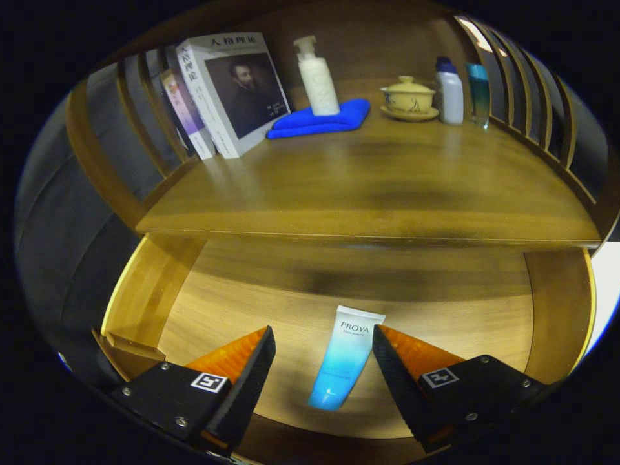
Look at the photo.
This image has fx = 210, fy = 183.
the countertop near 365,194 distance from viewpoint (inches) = 5
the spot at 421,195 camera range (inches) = 5
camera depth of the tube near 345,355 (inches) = 6
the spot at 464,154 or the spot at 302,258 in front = spot at 464,154
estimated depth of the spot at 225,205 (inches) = 7
